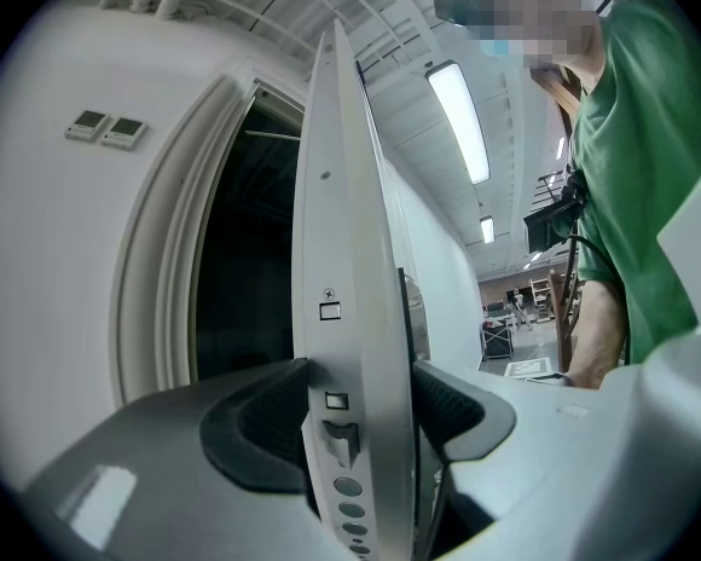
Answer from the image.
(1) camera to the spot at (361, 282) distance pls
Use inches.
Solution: Roughly 3.8in.
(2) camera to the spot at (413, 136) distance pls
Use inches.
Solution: Roughly 49.8in.
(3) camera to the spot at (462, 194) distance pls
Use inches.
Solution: Roughly 79.7in.
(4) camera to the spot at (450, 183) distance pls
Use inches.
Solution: Roughly 72.8in.
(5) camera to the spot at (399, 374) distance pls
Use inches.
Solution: Roughly 3.3in.
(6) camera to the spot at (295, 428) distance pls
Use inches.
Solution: Roughly 3.4in.
